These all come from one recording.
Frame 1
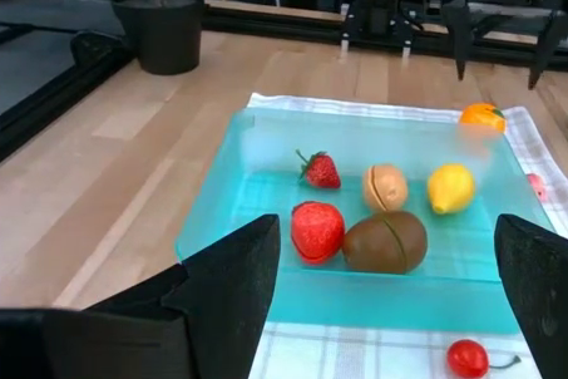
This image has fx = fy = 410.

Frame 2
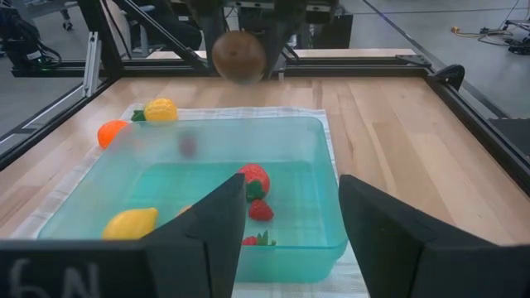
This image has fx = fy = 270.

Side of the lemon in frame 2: left.
